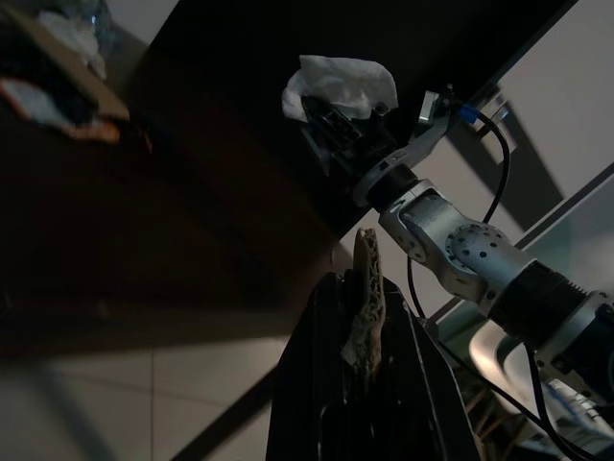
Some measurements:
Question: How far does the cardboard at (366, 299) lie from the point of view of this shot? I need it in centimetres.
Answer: ~8.4 centimeters

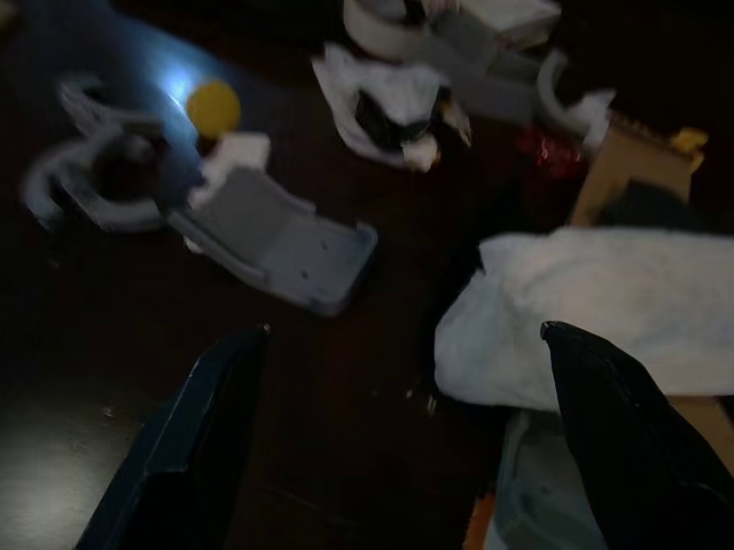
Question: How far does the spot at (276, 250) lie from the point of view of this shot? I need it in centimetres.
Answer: ~24.1 centimeters

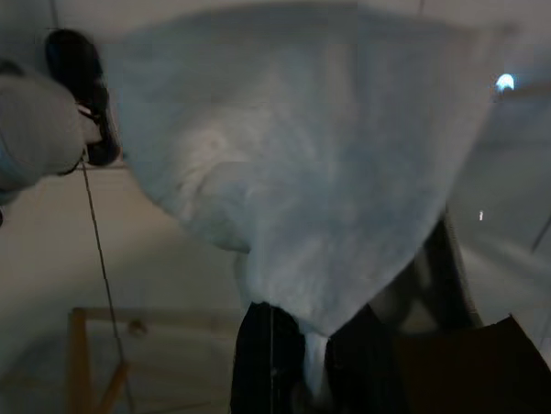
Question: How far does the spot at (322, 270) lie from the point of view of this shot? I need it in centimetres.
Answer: ~7.5 centimeters

